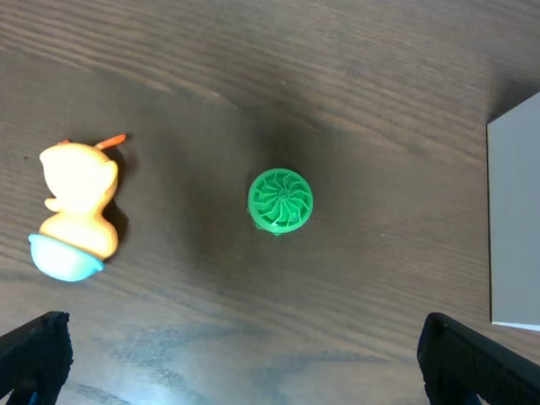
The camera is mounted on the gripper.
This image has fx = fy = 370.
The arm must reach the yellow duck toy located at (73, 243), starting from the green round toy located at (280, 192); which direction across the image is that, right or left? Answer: left
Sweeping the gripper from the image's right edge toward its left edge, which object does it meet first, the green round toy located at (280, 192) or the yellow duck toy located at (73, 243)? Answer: the green round toy
